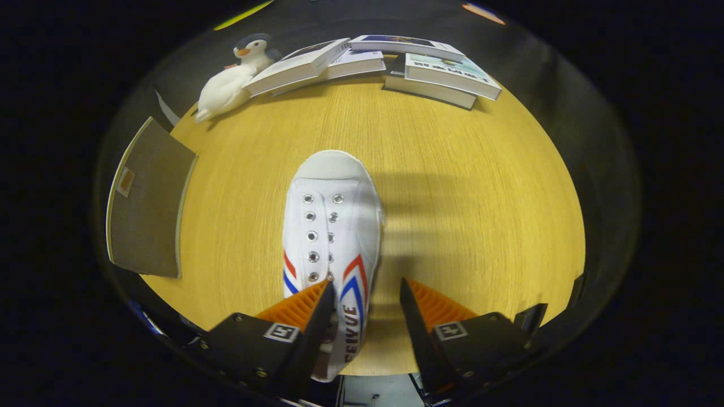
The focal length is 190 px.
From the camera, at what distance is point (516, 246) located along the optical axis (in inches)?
6.80

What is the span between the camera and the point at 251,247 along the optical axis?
19.5 cm

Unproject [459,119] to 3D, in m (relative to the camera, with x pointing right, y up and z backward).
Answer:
(0.142, 0.161, -0.227)

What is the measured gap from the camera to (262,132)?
24.7 centimetres

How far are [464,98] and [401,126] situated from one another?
5.25 inches

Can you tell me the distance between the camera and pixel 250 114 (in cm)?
26.9

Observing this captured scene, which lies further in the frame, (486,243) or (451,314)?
(486,243)

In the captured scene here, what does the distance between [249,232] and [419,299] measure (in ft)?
0.686

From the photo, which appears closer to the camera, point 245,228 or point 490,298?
point 490,298

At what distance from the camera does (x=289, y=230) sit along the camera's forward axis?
147 millimetres

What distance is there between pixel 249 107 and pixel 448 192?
16.67 inches

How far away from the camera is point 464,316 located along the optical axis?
81 mm

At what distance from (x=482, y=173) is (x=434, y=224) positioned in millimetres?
105

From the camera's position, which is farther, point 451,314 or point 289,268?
point 289,268

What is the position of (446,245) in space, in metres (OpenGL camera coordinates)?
(0.085, -0.042, -0.182)

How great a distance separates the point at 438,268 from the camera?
0.175 metres

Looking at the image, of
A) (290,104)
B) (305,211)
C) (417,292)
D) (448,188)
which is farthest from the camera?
(290,104)

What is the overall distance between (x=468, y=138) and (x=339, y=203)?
21.0 cm

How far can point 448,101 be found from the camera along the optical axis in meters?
0.234

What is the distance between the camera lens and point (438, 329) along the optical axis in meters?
0.066

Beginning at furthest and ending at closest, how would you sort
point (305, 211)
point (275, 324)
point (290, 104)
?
point (290, 104) > point (305, 211) > point (275, 324)

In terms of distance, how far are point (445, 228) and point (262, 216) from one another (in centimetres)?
21.7

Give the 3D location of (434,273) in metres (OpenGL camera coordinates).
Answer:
(0.070, -0.074, -0.174)
